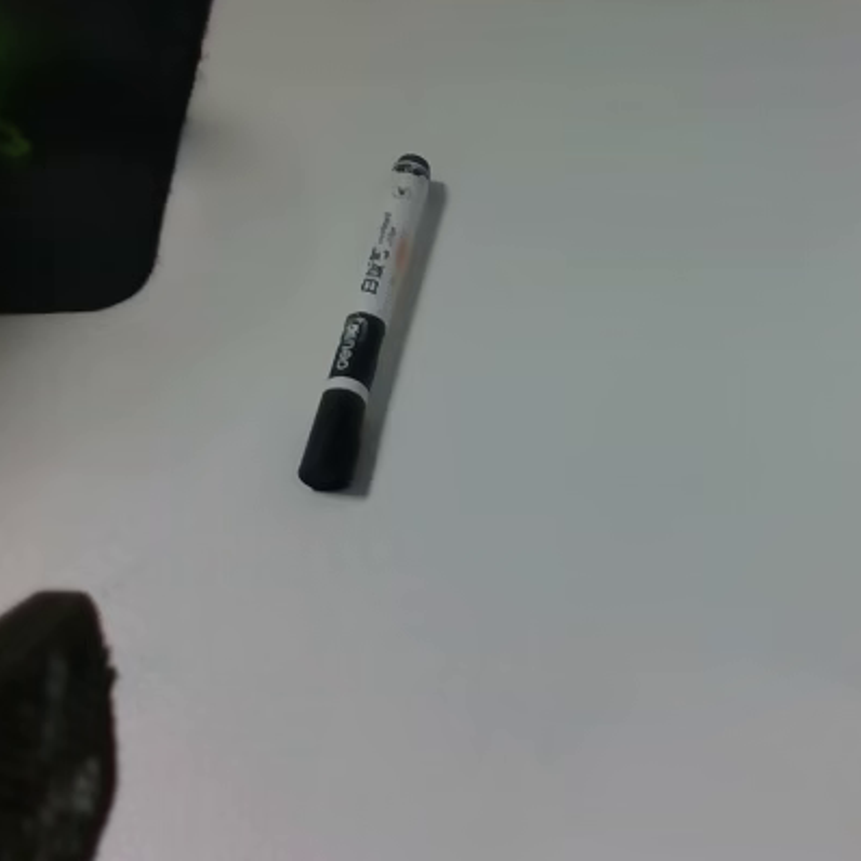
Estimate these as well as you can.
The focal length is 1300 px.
The fingertips would come level with the pen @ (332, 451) after a forward move of 27.0 cm.
The TCP must translate sideways to align with the pen, by 7.6 cm left.
